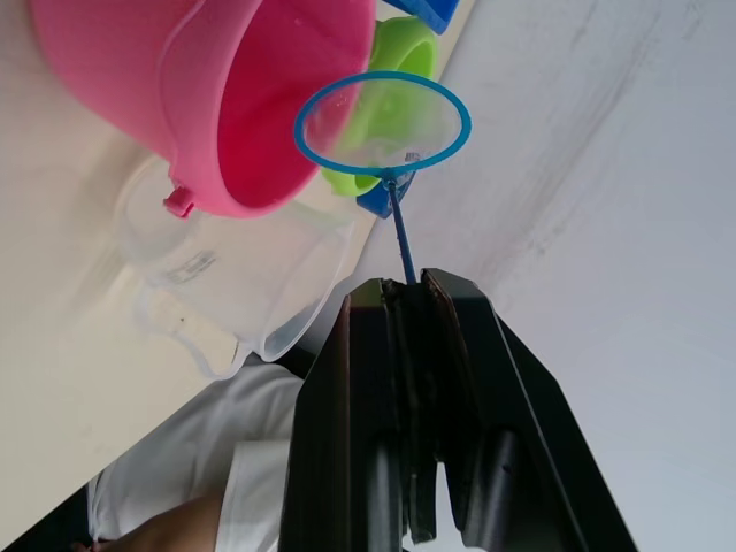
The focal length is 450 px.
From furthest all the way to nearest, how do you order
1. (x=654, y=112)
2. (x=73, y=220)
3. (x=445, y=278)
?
(x=654, y=112) → (x=73, y=220) → (x=445, y=278)

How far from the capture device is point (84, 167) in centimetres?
21.5

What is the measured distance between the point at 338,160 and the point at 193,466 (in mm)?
729

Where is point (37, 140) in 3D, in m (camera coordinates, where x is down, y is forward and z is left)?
(-0.055, 0.186, 0.139)

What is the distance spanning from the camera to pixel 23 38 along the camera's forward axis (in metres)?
0.158

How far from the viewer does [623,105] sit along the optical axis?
2.129 feet

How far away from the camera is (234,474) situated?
0.684 metres

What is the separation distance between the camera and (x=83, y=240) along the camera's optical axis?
0.239m

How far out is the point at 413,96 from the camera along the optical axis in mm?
206

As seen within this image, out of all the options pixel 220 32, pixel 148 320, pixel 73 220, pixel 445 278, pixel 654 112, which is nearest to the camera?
pixel 445 278

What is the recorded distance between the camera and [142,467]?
72.9 cm

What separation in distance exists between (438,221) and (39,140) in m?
0.684

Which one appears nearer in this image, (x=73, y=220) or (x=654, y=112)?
(x=73, y=220)

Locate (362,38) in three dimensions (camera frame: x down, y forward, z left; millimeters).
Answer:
(-104, 199, 2)

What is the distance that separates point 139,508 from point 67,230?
671 mm

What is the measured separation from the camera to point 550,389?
0.064m

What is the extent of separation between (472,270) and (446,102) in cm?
64.1

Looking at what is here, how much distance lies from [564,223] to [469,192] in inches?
6.40

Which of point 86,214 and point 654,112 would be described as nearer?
point 86,214

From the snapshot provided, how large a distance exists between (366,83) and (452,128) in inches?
1.74

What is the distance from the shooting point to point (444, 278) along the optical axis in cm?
8.3

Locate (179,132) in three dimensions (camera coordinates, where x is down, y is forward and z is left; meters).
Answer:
(-0.045, 0.143, 0.060)
